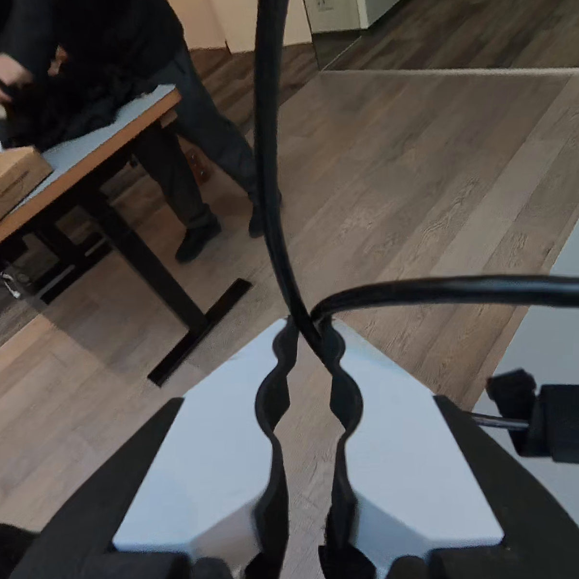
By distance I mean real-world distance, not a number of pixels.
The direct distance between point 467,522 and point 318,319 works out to 0.08 meters.
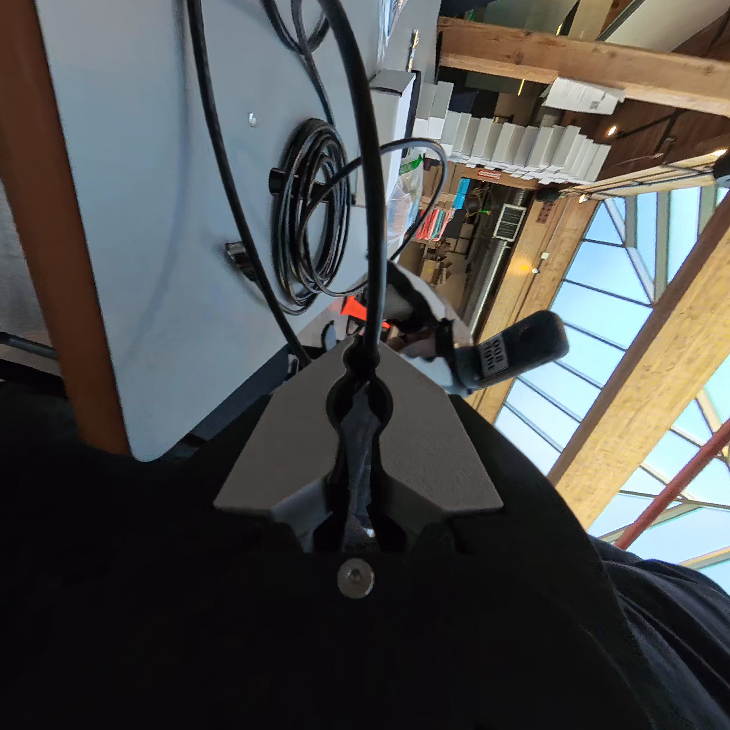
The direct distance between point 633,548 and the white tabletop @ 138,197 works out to 7.28 meters.
